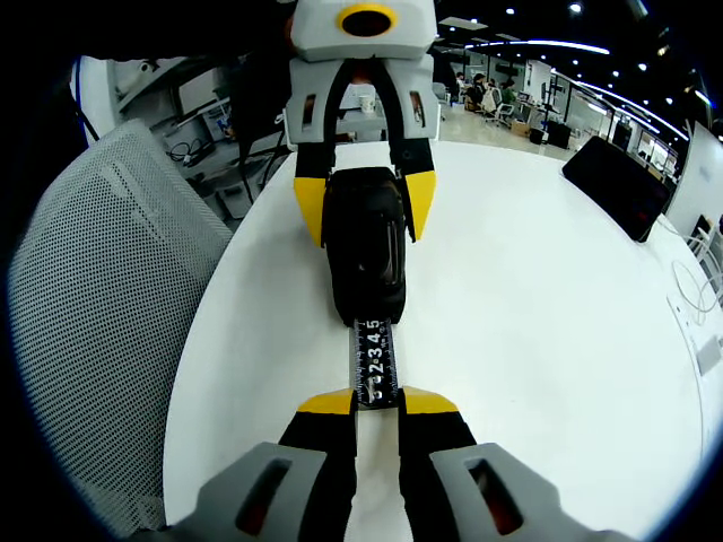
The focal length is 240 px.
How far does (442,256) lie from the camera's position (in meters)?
0.20

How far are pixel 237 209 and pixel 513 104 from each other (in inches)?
187.41

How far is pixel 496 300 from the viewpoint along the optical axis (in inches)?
6.53

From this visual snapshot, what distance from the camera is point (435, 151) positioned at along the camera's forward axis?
382mm

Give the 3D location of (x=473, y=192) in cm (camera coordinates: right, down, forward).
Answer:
(13.3, -10.9, 27.7)

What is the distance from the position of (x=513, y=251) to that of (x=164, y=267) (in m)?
0.34

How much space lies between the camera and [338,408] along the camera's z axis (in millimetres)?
85

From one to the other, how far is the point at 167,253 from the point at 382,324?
0.698 feet

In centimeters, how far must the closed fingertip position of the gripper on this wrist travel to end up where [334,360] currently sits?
3.4

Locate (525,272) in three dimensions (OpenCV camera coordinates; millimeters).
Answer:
(138, -4, 183)

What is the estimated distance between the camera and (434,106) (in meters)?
0.12

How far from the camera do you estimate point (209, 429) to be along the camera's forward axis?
0.11 m

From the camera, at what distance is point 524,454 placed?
3.53 inches

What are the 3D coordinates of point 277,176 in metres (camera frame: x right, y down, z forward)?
(-0.153, -0.164, 0.347)

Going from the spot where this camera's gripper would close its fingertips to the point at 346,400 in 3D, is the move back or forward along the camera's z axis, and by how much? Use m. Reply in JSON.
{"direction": "back", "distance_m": 0.034}

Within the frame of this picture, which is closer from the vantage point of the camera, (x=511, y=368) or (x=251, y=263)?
(x=511, y=368)

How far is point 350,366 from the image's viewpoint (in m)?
0.14

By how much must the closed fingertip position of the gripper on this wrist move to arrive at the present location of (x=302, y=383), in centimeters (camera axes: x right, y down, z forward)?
(-4.7, 0.4, 0.8)

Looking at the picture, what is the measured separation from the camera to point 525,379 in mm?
122

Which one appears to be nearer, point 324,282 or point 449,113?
point 324,282

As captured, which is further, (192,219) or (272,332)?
(192,219)

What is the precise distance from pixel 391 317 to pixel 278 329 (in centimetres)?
8.1

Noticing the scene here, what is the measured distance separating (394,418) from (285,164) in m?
0.43

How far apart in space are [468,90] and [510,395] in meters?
5.50

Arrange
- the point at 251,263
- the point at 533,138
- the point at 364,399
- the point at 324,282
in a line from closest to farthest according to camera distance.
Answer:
the point at 364,399
the point at 324,282
the point at 251,263
the point at 533,138

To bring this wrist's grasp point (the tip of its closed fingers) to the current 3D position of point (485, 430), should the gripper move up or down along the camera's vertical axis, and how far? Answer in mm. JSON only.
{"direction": "down", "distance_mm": 27}

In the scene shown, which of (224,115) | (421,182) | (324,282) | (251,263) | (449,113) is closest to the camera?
(421,182)
